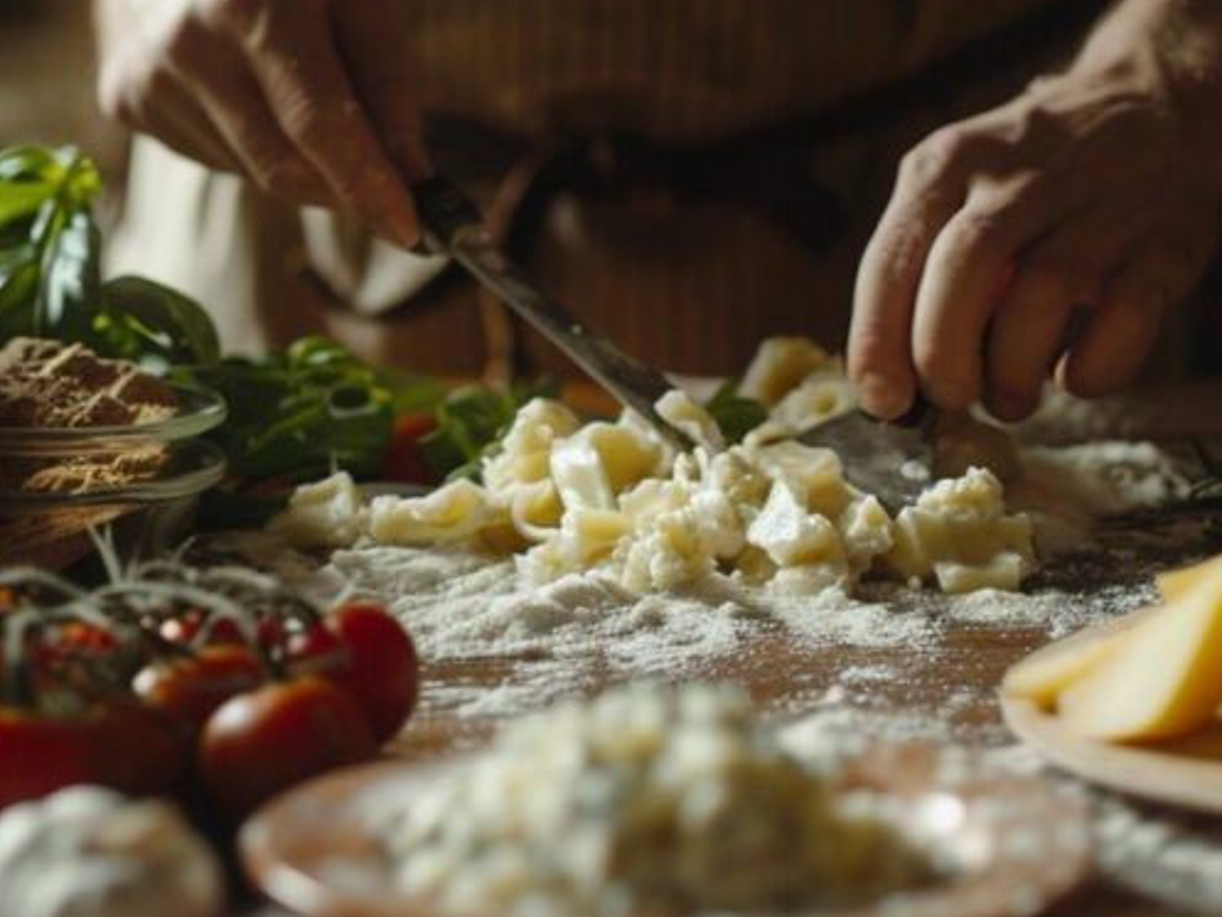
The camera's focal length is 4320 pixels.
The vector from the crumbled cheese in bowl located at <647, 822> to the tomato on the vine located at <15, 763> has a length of 14 cm.
